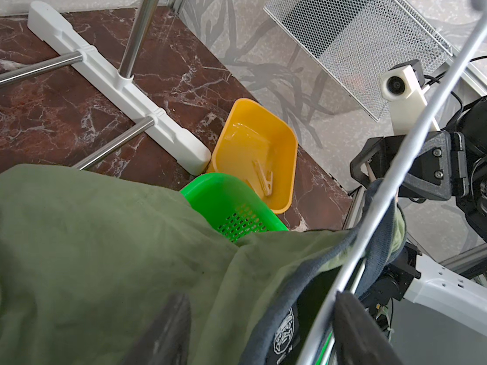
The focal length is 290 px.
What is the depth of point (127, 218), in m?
0.301
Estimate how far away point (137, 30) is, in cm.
43.8
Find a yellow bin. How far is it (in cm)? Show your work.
Position in the image: (255, 153)
Opposite edges: (222, 131), (294, 175)
Size in the image = √((294 - 222)² + (175 - 131)²) = 84 px
True size ≈ 17.7 cm
Distance = focal length · true size / size in the image = 290 · 17.7 / 84 = 61.1 cm
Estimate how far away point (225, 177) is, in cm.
43.1
